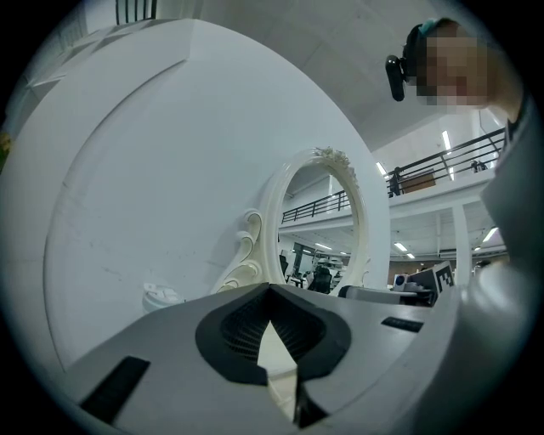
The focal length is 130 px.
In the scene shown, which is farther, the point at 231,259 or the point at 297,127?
the point at 297,127

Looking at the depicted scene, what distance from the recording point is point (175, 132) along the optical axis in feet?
1.096

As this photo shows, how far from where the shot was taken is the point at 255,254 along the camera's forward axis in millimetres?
324

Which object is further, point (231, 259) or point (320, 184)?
point (320, 184)

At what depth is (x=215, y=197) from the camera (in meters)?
0.363

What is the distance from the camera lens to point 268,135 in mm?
491

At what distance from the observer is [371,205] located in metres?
0.776

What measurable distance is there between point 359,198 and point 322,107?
2.576 feet

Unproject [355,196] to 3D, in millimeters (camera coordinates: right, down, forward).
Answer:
(445, -104, 596)

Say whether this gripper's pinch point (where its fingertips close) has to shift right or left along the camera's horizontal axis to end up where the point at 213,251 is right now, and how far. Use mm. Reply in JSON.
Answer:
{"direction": "left", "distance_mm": 167}

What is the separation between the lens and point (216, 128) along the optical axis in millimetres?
400

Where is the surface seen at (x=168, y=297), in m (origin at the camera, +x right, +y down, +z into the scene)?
(-0.200, 0.160, 0.186)

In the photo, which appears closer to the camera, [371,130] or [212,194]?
[212,194]

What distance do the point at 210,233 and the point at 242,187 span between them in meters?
0.175

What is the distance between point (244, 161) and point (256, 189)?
115 mm

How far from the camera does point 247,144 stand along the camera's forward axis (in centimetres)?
44.2

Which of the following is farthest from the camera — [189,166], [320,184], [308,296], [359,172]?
[359,172]

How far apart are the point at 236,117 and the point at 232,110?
0.052m

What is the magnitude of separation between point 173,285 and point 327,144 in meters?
0.938

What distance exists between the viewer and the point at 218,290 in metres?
0.266

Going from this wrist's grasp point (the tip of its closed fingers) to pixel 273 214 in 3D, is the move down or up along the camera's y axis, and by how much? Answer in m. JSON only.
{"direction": "up", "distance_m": 0.059}

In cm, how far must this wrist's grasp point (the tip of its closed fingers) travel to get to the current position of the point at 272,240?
22.7

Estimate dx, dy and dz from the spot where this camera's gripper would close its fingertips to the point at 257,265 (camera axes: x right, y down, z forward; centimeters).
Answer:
(-4.1, 7.3, 20.6)

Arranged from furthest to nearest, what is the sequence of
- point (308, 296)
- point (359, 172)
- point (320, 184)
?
point (359, 172) > point (320, 184) > point (308, 296)

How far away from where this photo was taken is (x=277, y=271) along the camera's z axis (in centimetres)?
32.6

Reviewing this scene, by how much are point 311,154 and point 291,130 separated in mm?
202

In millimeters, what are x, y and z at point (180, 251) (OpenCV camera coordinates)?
(-242, 95, 296)
